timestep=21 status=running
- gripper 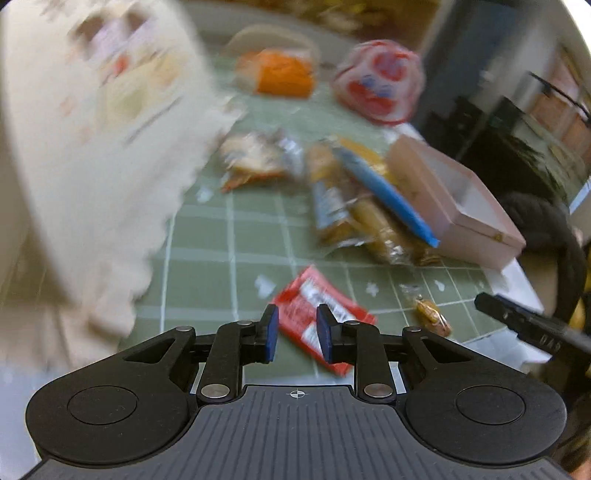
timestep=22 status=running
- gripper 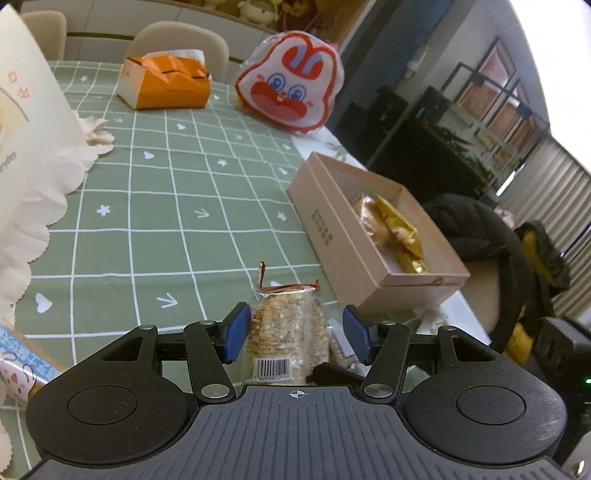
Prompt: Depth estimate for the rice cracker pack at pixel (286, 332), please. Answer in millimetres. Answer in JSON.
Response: {"value_mm": 144}

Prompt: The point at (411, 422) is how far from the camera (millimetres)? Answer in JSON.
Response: {"value_mm": 47}

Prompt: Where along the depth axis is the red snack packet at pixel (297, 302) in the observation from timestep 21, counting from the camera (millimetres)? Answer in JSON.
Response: {"value_mm": 200}

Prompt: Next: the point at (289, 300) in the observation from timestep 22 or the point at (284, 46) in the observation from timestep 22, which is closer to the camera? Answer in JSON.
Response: {"value": "point at (289, 300) in the observation from timestep 22"}

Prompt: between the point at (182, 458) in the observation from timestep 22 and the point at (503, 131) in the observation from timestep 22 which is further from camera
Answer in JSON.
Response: {"value": "point at (503, 131) in the observation from timestep 22"}

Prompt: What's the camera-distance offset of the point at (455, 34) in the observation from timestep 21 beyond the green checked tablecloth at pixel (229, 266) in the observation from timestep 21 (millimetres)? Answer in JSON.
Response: {"value_mm": 1778}

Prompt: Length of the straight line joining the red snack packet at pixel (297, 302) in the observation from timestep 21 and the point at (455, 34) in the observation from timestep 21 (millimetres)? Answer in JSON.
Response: {"value_mm": 3412}

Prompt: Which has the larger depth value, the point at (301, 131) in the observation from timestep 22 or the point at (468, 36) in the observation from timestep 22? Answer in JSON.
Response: {"value": "point at (468, 36) in the observation from timestep 22"}

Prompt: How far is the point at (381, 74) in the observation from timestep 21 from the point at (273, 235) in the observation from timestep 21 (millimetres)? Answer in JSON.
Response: {"value_mm": 535}

